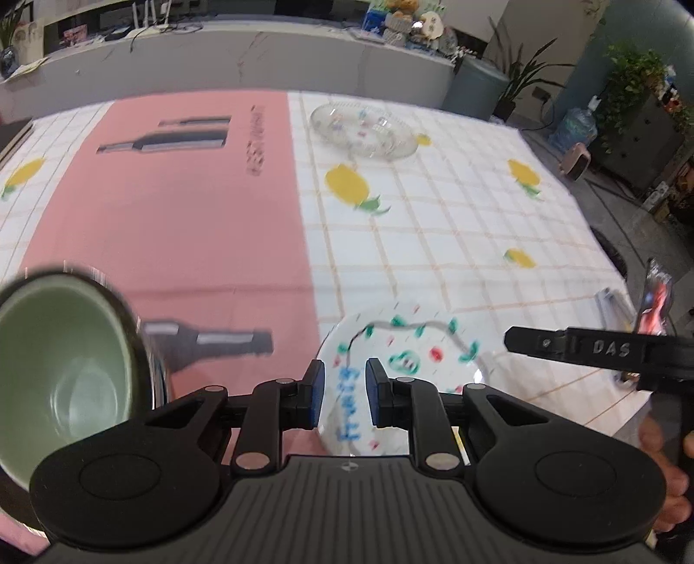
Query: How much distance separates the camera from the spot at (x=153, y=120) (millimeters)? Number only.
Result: 337
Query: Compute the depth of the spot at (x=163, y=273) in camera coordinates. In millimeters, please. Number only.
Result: 229
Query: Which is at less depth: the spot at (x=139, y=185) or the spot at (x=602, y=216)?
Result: spot at (x=139, y=185)
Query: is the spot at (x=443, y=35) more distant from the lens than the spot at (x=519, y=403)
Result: yes
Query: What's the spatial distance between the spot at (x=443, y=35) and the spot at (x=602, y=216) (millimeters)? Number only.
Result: 1393
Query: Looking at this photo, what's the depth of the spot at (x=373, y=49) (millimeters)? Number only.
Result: 1155
